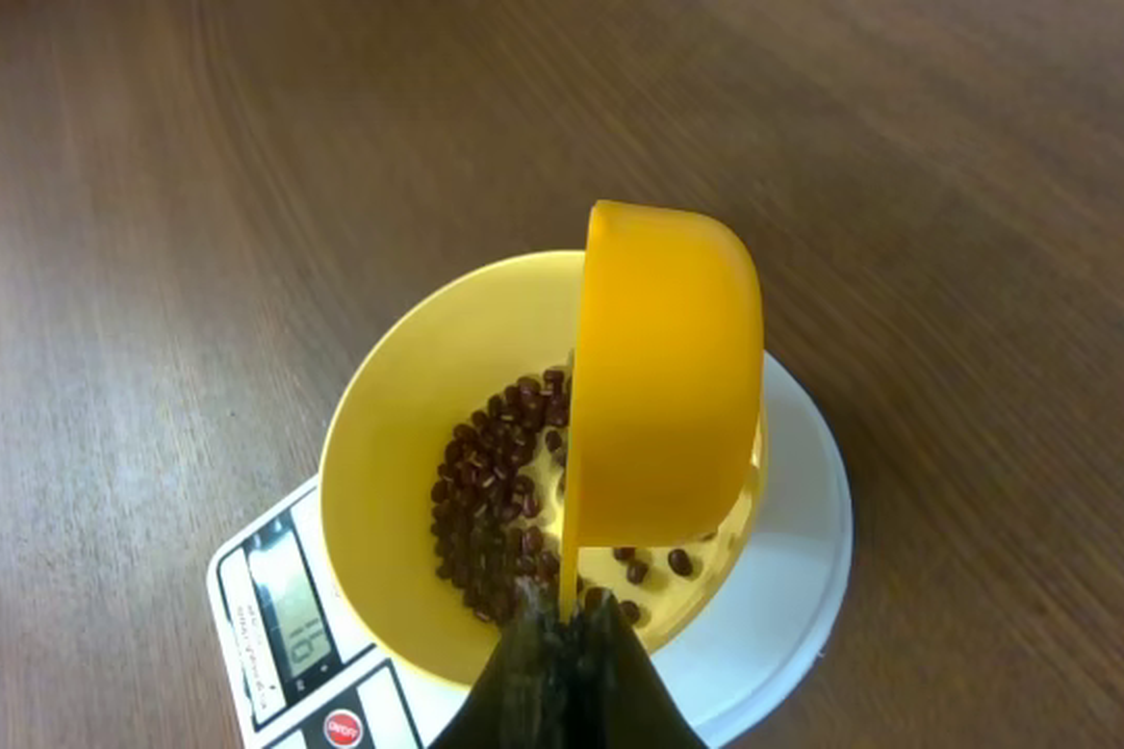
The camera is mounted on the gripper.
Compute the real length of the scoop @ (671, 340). 2.4 inches
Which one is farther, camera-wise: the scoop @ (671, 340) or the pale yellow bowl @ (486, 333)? the pale yellow bowl
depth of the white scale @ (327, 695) 8.8 inches
